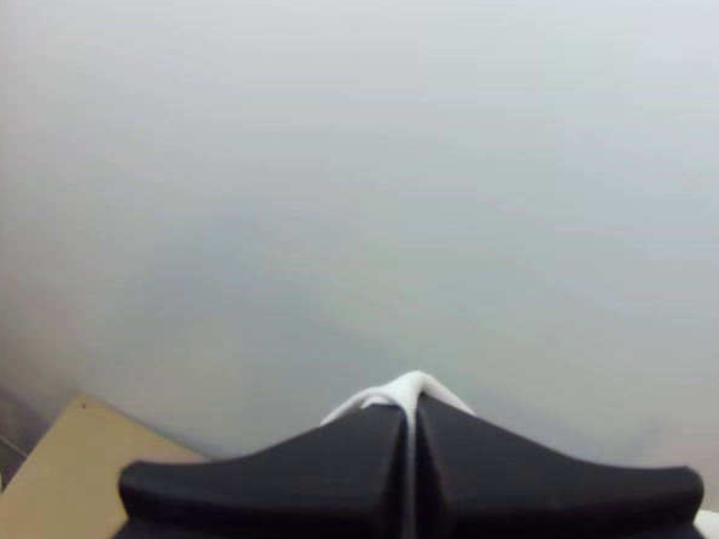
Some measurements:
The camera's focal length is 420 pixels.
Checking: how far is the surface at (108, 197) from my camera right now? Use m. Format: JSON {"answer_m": 0.472}
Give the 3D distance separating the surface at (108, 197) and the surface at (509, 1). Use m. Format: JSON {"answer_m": 0.530}
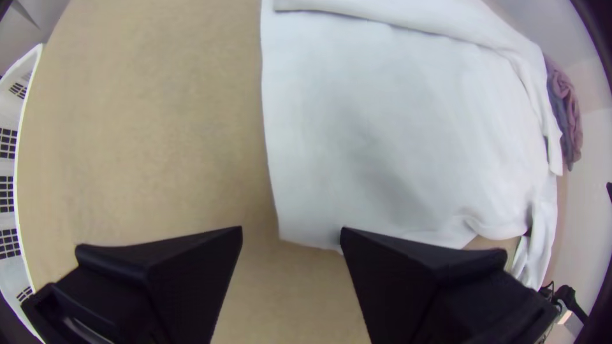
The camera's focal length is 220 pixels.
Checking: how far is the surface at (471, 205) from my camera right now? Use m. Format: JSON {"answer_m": 0.149}
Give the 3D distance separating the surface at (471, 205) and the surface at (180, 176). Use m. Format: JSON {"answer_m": 0.241}
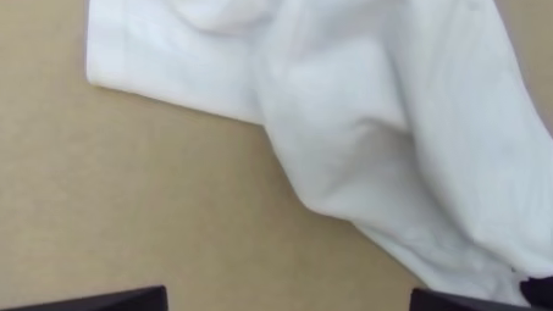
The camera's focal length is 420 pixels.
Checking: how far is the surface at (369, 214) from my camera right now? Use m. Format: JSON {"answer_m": 0.231}
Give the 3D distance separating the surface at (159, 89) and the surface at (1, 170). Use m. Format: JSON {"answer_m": 0.116}
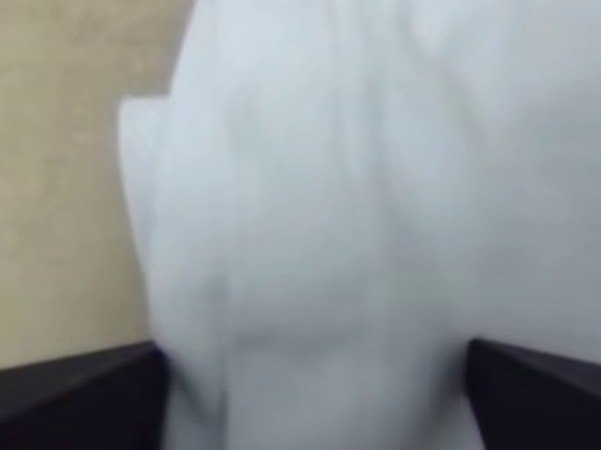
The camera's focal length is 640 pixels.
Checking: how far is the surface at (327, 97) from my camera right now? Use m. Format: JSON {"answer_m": 0.114}
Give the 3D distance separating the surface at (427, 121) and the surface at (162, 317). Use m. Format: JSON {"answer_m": 0.059}
